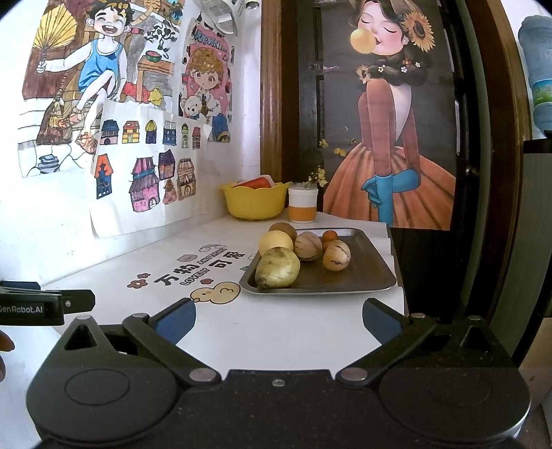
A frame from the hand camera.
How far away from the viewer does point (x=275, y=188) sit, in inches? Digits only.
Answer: 27.2
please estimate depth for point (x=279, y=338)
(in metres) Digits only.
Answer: 0.239
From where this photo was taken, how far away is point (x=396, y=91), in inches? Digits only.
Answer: 34.4
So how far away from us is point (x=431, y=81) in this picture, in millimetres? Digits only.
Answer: 825
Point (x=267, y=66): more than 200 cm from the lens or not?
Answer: no
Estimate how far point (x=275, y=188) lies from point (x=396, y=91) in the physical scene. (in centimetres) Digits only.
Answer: 72.4
